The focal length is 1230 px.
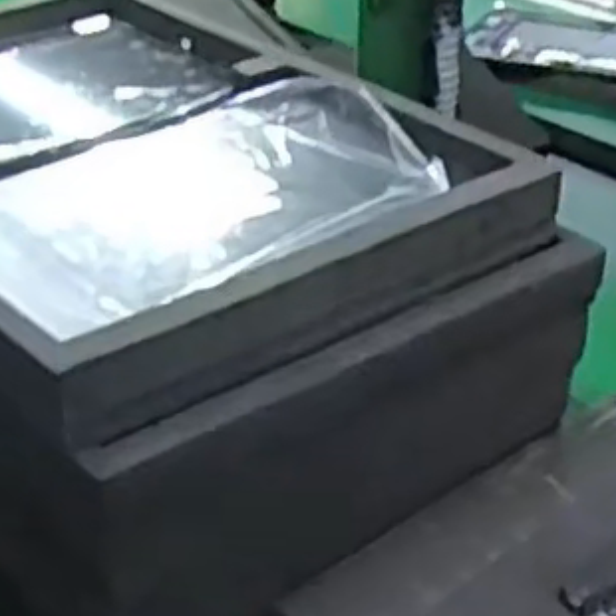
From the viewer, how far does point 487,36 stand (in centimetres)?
129.8

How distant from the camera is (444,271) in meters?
0.582

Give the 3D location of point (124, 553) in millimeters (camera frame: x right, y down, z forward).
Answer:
(-75, 100, 495)

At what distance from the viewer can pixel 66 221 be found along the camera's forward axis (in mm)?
605

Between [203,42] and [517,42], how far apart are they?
0.554 m

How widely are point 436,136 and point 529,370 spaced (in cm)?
13.0

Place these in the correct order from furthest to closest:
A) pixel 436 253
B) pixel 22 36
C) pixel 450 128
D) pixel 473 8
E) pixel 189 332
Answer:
1. pixel 473 8
2. pixel 22 36
3. pixel 450 128
4. pixel 436 253
5. pixel 189 332

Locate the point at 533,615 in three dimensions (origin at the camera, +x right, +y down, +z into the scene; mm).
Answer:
(102, 140, 556)

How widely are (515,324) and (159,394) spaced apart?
0.194 m

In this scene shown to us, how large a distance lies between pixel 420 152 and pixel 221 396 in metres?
0.190

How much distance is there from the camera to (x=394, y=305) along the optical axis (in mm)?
567

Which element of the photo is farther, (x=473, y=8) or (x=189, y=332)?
(x=473, y=8)

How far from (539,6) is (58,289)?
3.058 ft

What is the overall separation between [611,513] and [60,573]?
0.268 m

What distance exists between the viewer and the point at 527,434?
2.148ft

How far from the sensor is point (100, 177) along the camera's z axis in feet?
2.146

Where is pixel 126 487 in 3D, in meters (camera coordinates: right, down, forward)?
(-0.072, 0.071, 0.483)

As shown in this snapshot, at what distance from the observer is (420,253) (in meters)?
0.572

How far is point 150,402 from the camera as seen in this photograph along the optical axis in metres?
0.499

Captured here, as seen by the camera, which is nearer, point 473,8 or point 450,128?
point 450,128

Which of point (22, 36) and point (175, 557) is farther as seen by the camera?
point (22, 36)

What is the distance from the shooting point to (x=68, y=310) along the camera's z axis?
516 millimetres

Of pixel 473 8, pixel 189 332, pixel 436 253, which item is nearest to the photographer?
pixel 189 332
